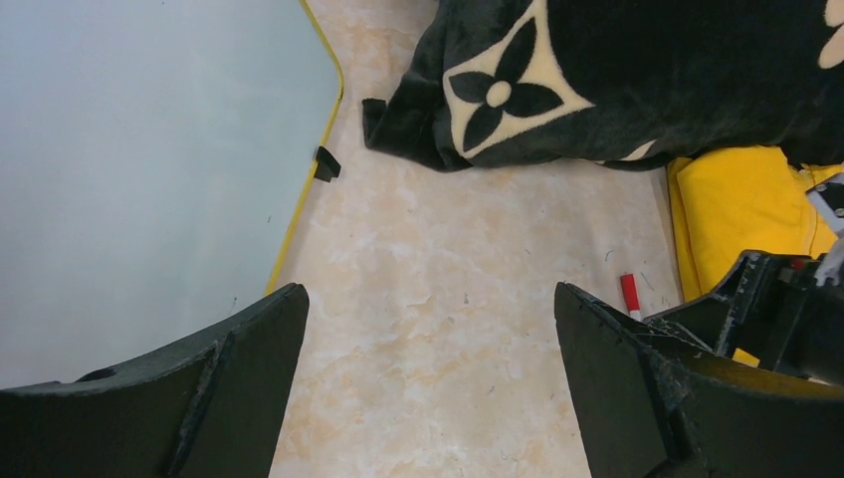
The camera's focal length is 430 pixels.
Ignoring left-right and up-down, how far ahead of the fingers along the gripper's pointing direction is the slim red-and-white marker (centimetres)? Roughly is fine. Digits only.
18
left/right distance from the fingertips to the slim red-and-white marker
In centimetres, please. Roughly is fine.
right 21
